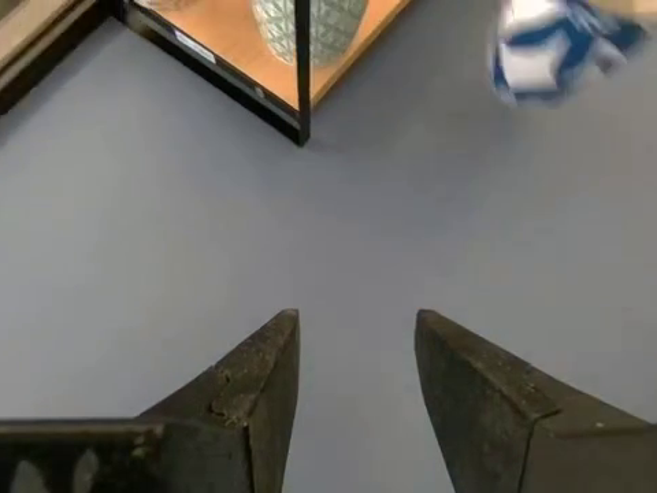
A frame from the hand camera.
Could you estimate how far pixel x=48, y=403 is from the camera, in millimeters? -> 279 mm.
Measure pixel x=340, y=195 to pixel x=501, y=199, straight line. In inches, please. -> 4.9 in.
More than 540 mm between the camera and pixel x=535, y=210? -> No.
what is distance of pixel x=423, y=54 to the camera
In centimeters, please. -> 37.4 cm.
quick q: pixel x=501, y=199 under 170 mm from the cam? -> No.
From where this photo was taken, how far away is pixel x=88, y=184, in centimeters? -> 32.2 cm.
